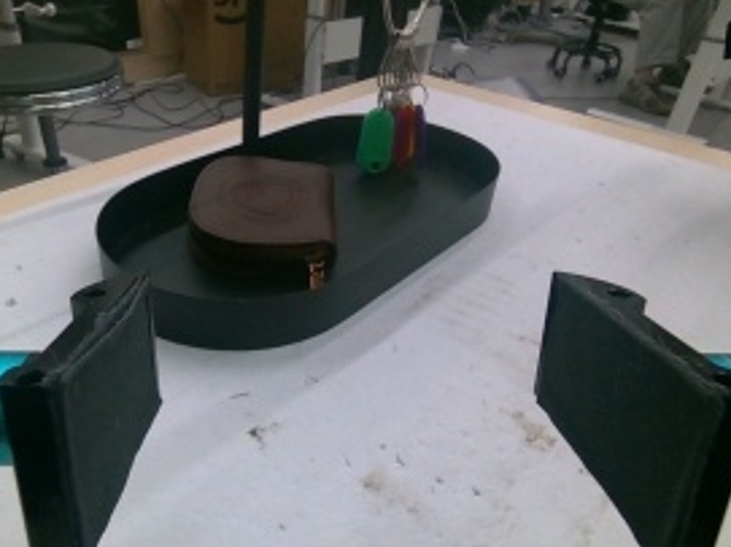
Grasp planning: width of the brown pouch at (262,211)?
82mm
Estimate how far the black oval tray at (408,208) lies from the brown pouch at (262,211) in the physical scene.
121mm
